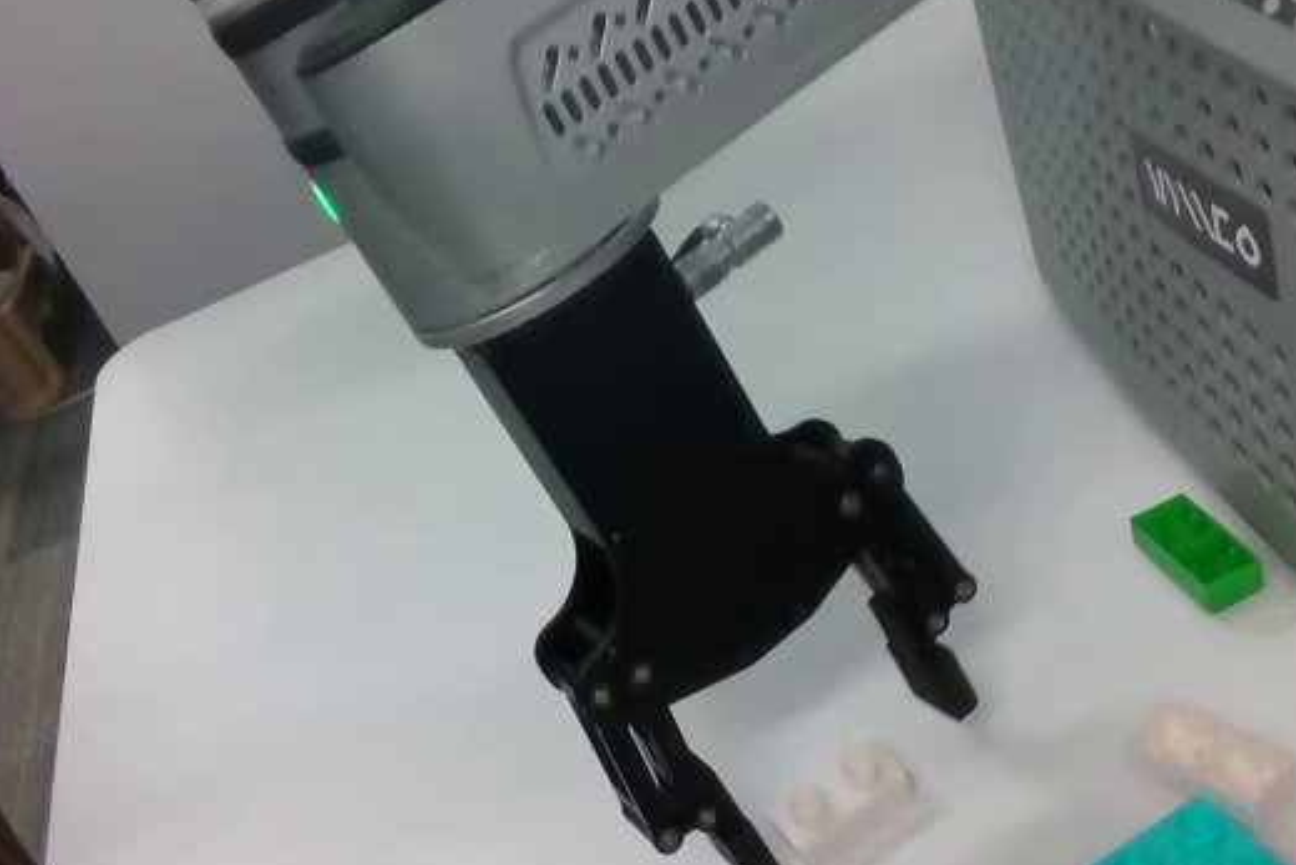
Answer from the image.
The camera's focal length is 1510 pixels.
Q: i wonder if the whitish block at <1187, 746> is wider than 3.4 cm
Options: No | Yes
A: No
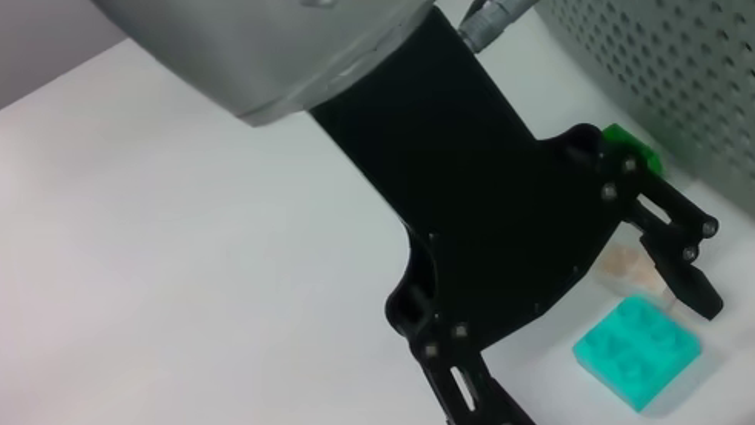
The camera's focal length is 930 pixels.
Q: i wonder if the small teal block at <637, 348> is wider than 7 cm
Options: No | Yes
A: No
